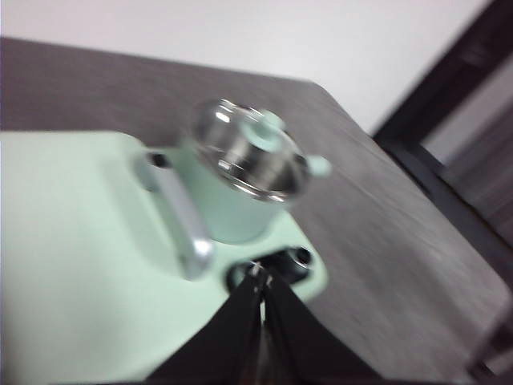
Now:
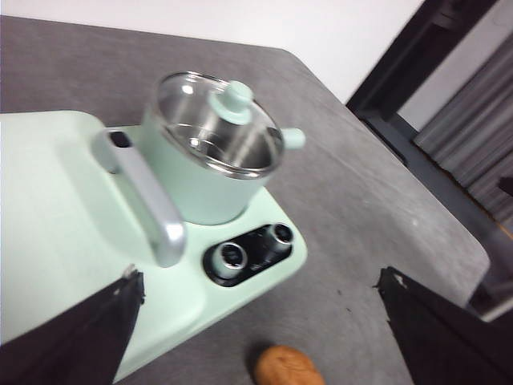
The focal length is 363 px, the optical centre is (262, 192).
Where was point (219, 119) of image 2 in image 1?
[250, 145]
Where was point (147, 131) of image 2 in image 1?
[183, 154]
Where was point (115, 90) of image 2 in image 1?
[153, 114]
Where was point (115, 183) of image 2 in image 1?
[151, 199]
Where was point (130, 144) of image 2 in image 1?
[169, 166]
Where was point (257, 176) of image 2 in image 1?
[283, 201]
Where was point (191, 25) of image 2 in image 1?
[225, 56]
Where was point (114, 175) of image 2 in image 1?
[150, 192]
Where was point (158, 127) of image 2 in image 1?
[193, 151]
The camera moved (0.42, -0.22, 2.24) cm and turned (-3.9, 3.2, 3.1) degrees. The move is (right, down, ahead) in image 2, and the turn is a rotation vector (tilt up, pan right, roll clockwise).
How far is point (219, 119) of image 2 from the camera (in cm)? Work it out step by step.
In image 1: (250, 145)
Lens distortion: small
Without the rotation = (250, 145) rotated by (3.9, -3.2, -3.1) degrees = (226, 121)
Shift in x = 226 - 219 = 7 px, too small to triangulate
Depth: about 38.1 cm
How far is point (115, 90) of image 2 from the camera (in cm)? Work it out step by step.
In image 1: (153, 114)
Lens distortion: small
Without the rotation = (153, 114) rotated by (3.9, -3.2, -3.1) degrees = (124, 93)
Shift in x = 124 - 115 = 9 px, too small to triangulate
Depth: about 57.2 cm
